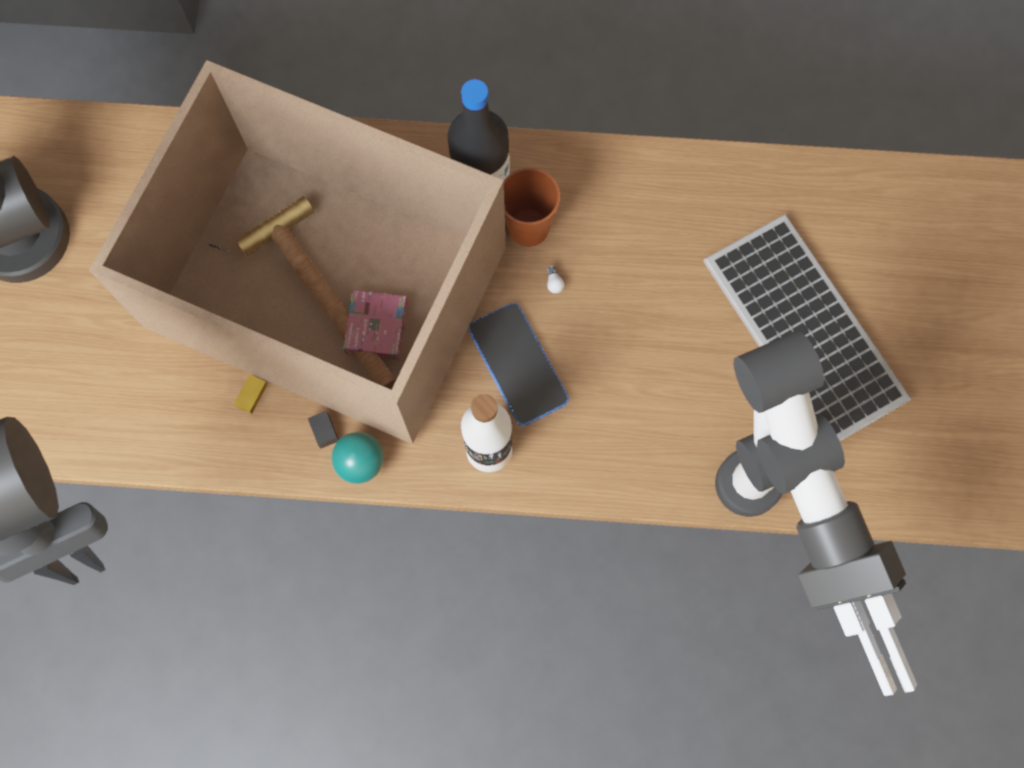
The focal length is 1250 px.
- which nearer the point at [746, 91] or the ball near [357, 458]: the ball near [357, 458]
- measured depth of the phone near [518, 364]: 1.66 m
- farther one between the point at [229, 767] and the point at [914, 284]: the point at [229, 767]
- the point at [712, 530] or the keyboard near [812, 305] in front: the keyboard near [812, 305]
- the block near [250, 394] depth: 1.64 m
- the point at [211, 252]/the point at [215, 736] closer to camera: the point at [211, 252]
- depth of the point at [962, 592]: 2.33 m
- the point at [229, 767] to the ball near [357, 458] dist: 0.97 m
